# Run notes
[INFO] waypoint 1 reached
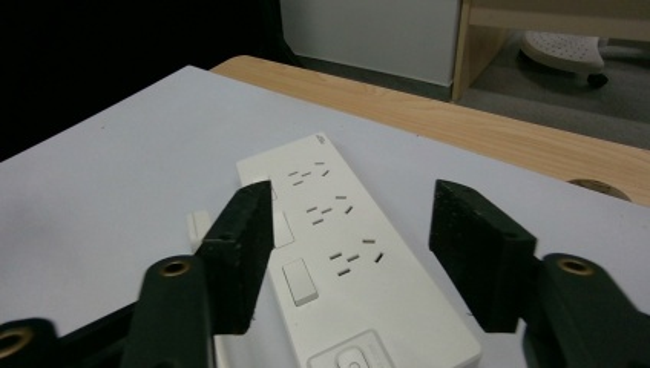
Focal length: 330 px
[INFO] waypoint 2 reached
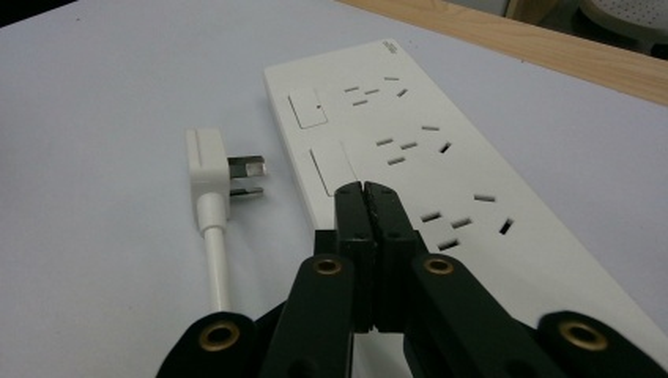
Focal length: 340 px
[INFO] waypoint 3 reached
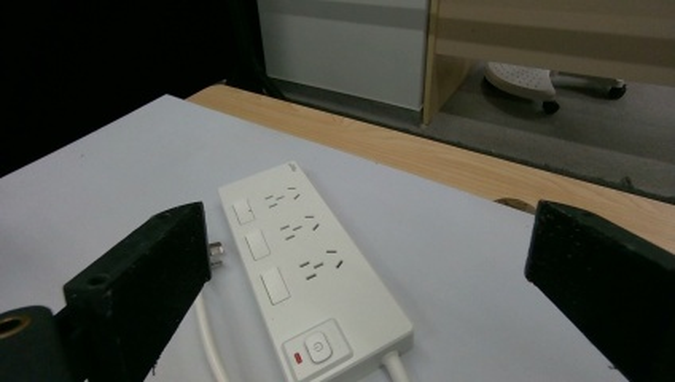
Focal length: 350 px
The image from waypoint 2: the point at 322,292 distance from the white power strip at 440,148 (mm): 107
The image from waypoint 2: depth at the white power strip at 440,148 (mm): 151
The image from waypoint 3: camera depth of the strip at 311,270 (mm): 260
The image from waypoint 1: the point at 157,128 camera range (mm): 408
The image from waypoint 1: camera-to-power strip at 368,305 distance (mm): 182
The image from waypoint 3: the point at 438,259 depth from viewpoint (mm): 286
